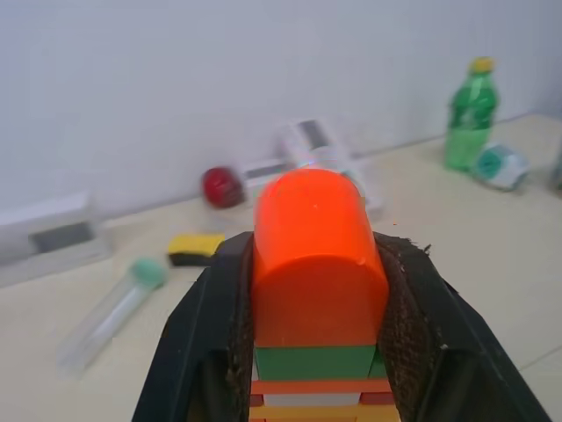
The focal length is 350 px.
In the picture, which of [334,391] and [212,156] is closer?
[334,391]

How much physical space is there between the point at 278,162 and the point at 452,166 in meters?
0.273

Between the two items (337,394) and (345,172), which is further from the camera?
(345,172)

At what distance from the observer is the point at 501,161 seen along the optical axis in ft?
1.519

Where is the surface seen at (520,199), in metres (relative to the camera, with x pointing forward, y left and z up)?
(0.462, -0.321, 0.018)

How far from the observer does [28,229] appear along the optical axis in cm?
38.5

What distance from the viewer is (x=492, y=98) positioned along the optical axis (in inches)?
18.95

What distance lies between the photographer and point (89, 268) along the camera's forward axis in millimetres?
417

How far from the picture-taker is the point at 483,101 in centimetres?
48.3

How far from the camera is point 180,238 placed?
0.410 m

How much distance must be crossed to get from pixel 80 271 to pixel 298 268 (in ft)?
1.392

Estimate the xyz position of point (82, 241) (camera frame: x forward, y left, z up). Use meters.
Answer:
(0.412, 0.238, -0.035)

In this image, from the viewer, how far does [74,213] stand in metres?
0.394

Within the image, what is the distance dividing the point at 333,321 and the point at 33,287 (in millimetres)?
440

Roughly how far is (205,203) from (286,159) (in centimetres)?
13.7

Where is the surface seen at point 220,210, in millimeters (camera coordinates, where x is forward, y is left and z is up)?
(500, 87, 3)

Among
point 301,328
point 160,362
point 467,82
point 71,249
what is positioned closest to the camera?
point 160,362

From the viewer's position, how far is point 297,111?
1.770 ft

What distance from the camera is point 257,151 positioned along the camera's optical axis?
54.8 cm

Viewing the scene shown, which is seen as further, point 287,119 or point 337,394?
point 287,119

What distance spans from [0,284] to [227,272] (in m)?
0.458

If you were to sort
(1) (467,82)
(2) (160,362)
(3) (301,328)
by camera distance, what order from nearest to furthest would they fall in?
(2) (160,362) → (3) (301,328) → (1) (467,82)
